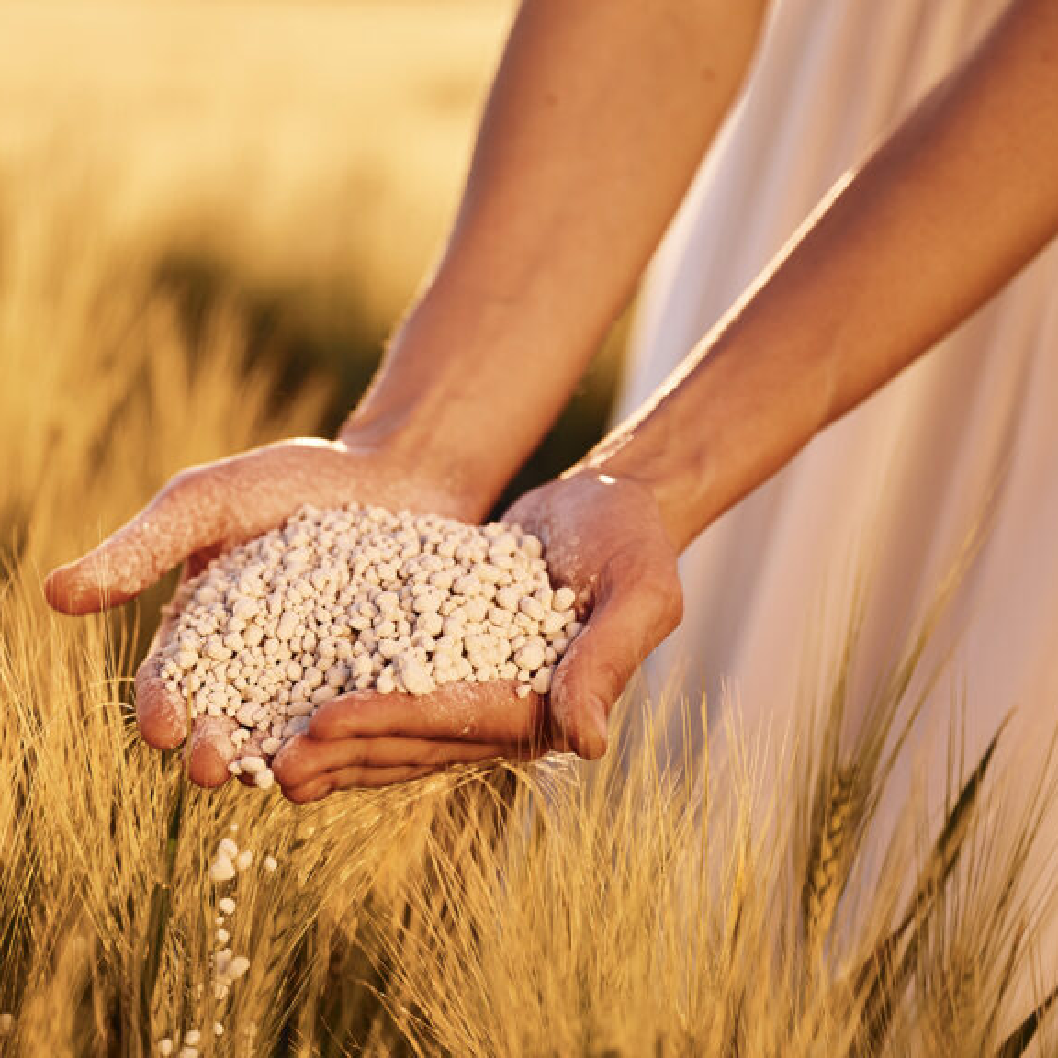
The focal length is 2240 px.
Estimate the distance from the camera to the surface at (x=410, y=717).
(A) 1105 millimetres (B) 1629 millimetres (C) 750 millimetres
C
From the camera, how far is the surface at (x=443, y=586)?
(A) 190 millimetres (B) 92 millimetres (C) 806 millimetres (D) 392 millimetres
C
What is the true 3D distance from the pile of white pellet at (x=360, y=618) to the surface at (x=410, y=717)?
(A) 34 millimetres (B) 62 millimetres (C) 114 millimetres
B
